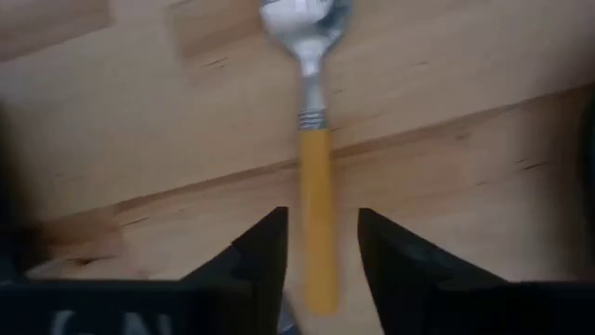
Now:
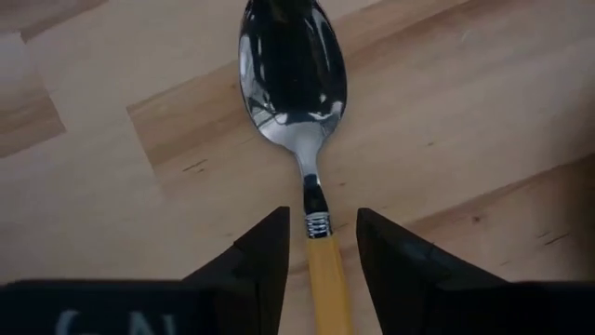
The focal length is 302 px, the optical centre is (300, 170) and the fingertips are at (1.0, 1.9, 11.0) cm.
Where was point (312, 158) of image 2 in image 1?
[315, 65]
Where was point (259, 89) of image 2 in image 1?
out of view
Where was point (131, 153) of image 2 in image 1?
[165, 48]
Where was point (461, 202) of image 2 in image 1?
[447, 119]
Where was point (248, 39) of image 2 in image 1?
out of view
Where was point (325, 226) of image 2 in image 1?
[318, 120]
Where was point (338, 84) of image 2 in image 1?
out of view
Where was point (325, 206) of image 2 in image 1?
[322, 105]
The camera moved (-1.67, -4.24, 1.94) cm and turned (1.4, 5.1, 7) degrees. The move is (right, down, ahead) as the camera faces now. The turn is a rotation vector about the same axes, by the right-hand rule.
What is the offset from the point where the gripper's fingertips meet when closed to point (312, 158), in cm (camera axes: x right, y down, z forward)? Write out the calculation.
Same point in image 1: (315, 65)
Lens distortion: small
Corrected for the turn = (315, 65) rotated by (-1.4, -5.1, -7) degrees = (276, 74)
Parallax in y = 74 - 158 = -84 px
Pixels from centre = 74 - 170 = -96 px
Depth = (focal length * move down - pixels from centre * move ahead) / parallax = (302 * (-4.24) - (-96) * 1.94) / (-84) = (-1280.48 - (-186.24)) / (-84) = -1094.24 / (-84) = 13.0 cm
Right of the camera = (x - centre x) * depth / focal length = (312 - 300) * 13.0 / 302 = 0.5 cm
Down from the camera = (y - centre y) * depth / focal length = (158 - 170) * 13.0 / 302 = -0.5 cm
Offset = (right, down, depth) - fingertips = (0.5, -0.5, 13.0) - (1.0, 1.9, 11.0) = (-0.5, -2.4, 2.0) cm
Between the fingers? no
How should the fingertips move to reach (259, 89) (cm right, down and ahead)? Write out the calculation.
Same point in image 1: out of view, so can't triangulate
Depth by eye ~ 11.4 cm
Right of the camera = (x - centre x) * depth / focal length = (259 - 300) * 11.4 / 302 = -1.5 cm
Down from the camera = (y - centre y) * depth / focal length = (89 - 170) * 11.4 / 302 = -3.1 cm
Offset = (right, down, depth) - fingertips = (-1.5, -3.1, 11.4) - (1.0, 1.9, 11.0) = (-2.5, -5.0, 0.4) cm
Between the fingers? no
